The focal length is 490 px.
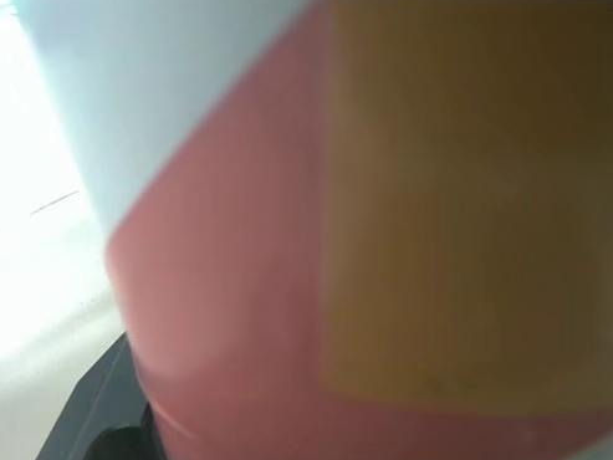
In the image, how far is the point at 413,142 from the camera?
0.046m

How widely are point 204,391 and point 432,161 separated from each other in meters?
0.040

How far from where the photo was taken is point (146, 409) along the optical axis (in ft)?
0.215

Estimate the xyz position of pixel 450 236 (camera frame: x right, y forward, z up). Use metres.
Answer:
(0.014, 0.048, -0.001)

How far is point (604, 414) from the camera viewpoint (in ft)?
0.177

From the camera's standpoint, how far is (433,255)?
0.049 m

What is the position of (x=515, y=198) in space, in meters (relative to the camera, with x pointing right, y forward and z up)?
(0.020, 0.046, 0.003)

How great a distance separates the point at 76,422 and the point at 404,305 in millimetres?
46

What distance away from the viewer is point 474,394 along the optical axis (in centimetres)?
5.3

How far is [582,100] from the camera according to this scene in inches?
1.69

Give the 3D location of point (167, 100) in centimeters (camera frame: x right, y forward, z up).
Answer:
(-1.4, 5.1, 1.3)

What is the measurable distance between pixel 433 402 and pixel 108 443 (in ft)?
0.136

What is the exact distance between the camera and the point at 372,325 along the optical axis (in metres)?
0.052

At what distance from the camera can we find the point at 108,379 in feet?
0.225

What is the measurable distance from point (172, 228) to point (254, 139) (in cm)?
1.5

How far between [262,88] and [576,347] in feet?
0.138

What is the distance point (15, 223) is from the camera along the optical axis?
0.190m
